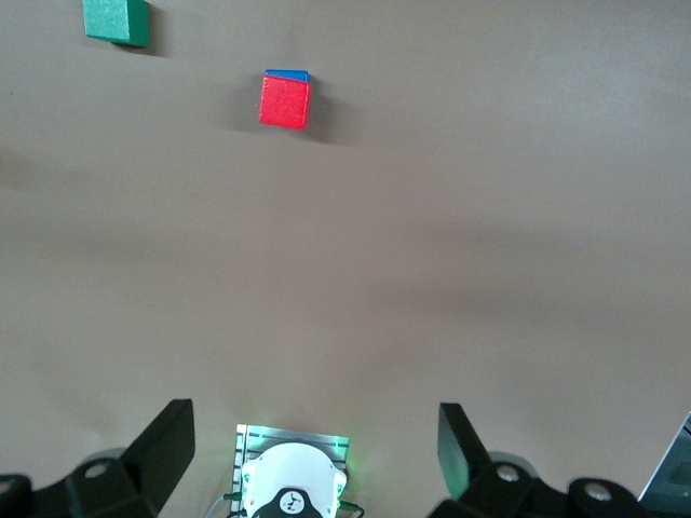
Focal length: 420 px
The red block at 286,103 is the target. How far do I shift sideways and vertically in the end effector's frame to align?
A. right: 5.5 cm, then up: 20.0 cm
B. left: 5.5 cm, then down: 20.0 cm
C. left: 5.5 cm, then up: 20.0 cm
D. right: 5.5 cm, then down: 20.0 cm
C
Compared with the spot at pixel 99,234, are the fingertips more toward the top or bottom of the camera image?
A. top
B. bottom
B
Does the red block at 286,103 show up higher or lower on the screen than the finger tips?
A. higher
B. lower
A
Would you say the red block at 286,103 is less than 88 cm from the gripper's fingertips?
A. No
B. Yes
B
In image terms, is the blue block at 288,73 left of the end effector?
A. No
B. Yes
B
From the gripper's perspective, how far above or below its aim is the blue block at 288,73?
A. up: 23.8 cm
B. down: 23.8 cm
A
